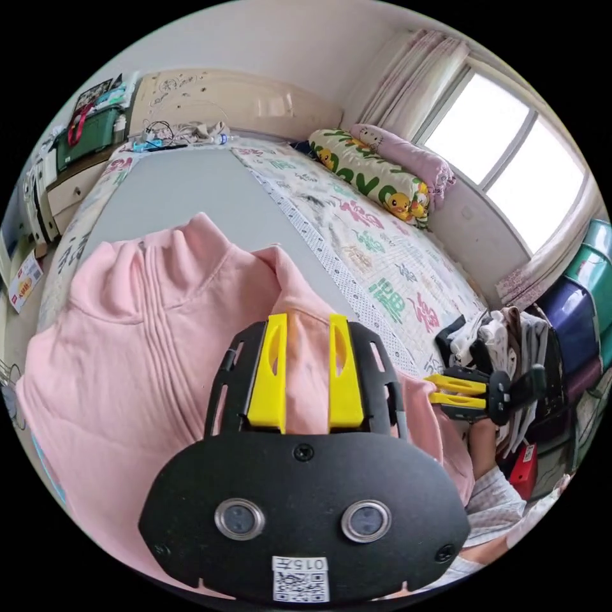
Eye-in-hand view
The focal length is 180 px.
Input: Pixel (154, 270) or pixel (340, 217), which one's closer?
Output: Pixel (154, 270), I think.
Input: Work out how far pixel (212, 211) is from pixel (444, 303). [cm]
Output: ~122.4 cm
Input: Need depth of pixel (212, 211) from the camera. [cm]
Output: 53.4 cm, roughly.
Input: Camera-to-pixel (444, 303) range? [cm]
Output: About 86.2 cm.
Input: Quick one: depth of pixel (240, 275)? [cm]
Output: Around 37.4 cm.
